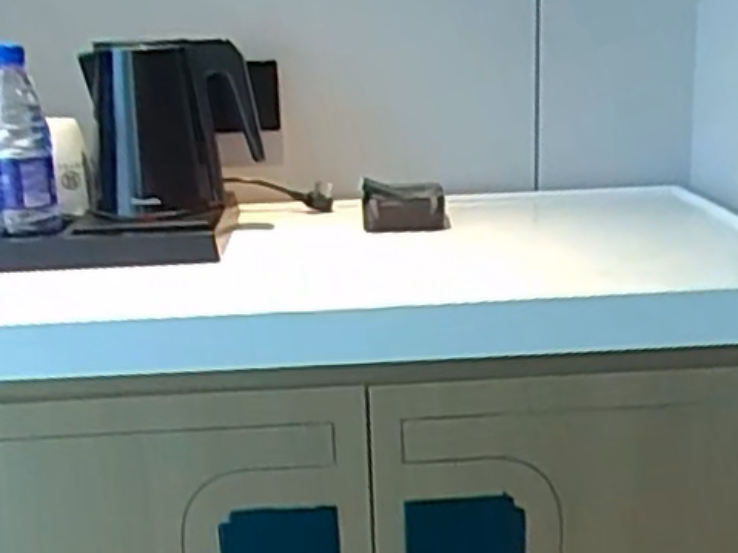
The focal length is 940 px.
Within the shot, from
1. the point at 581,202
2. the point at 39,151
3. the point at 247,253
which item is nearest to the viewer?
the point at 39,151

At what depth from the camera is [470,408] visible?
31.13 inches

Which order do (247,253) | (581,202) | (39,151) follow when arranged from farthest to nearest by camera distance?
(581,202), (247,253), (39,151)

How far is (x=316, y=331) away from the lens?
76.0cm

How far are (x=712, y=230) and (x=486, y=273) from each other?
0.819ft

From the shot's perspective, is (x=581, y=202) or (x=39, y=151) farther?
(x=581, y=202)

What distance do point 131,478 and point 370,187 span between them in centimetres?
41.4

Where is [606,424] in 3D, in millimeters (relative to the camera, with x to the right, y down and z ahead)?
(200, 125, 799)

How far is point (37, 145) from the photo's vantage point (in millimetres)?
936

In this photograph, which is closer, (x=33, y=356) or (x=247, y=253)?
(x=33, y=356)

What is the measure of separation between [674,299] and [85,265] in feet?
1.793

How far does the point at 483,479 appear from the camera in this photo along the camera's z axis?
80.8cm

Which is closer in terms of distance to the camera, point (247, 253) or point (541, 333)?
point (541, 333)

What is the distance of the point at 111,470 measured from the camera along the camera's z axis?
79.6 cm

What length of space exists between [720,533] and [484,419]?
0.241 m

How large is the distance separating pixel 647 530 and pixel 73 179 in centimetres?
69.0

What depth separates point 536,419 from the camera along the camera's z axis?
797mm

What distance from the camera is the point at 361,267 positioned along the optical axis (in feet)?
3.467

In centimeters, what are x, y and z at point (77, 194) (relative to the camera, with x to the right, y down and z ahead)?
(-32.1, -9.0, 103.7)

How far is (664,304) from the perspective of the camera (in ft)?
2.512

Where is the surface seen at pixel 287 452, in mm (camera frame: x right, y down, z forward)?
(-68, 147, 791)

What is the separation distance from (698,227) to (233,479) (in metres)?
0.564

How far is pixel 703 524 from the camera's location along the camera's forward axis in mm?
833
